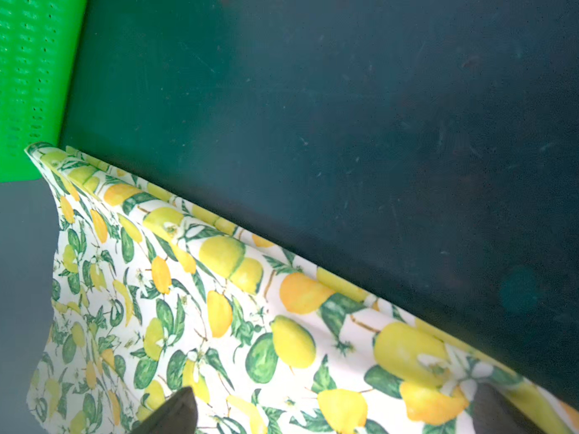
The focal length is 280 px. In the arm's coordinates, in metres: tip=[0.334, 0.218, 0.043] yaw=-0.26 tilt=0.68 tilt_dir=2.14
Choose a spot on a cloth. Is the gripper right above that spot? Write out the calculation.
Cloth: at (335, 388)
Spot straight below the gripper: (357, 373)
Gap right in the image: about -0.011 m
Gap up in the image: about -0.009 m
Image right, in the arm's axes = (cos(yaw), sin(yaw)) = (cos(-0.26), sin(-0.26)) = (0.966, -0.257)
Image up, in the arm's axes = (-sin(yaw), cos(yaw)) = (0.257, 0.966)
Move = gap right * image right + gap up * image up = -0.011 * (0.966, -0.257) + (-0.009) * (0.257, 0.966) = (-0.013, -0.006) m
New position = tip + move = (0.334, 0.218) + (-0.013, -0.006) = (0.321, 0.212) m
Distance to move = sqrt((-0.013)^2 + (-0.006)^2) = 0.014 m
Lined up (within 0.02 m)? 0.014 < 0.02, so yes
